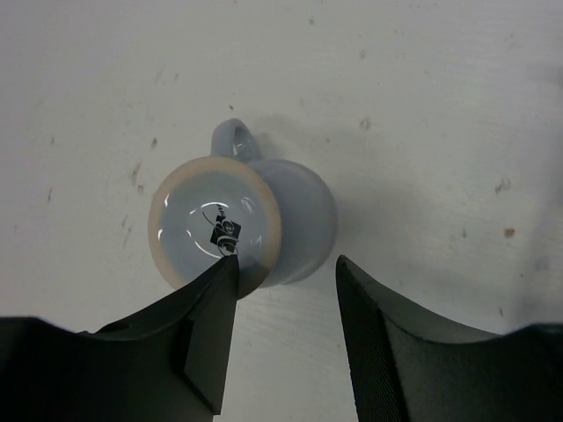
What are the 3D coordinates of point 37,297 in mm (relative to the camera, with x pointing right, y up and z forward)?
(-226, -73, 308)

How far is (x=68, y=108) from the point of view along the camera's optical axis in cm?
29.6

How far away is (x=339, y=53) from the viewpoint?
230mm

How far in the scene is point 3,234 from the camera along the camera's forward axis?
320 mm

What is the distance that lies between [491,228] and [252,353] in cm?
18.0

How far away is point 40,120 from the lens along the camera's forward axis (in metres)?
0.305

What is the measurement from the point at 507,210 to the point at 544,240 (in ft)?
0.086

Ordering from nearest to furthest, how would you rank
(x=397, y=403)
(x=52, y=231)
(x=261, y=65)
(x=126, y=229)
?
1. (x=397, y=403)
2. (x=261, y=65)
3. (x=126, y=229)
4. (x=52, y=231)

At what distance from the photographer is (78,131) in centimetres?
29.3

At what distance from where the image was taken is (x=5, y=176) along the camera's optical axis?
0.318 m

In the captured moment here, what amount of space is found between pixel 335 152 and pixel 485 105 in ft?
0.307

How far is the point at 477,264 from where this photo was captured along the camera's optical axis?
208 millimetres

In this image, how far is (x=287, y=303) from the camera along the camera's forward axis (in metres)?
0.242

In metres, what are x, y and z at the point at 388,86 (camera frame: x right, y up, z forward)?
(0.064, 0.084, 0.222)

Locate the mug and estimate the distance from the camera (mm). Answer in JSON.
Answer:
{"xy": [242, 224], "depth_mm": 149}

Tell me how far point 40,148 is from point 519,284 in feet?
1.269

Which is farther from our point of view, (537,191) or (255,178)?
(537,191)

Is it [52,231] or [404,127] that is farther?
[52,231]
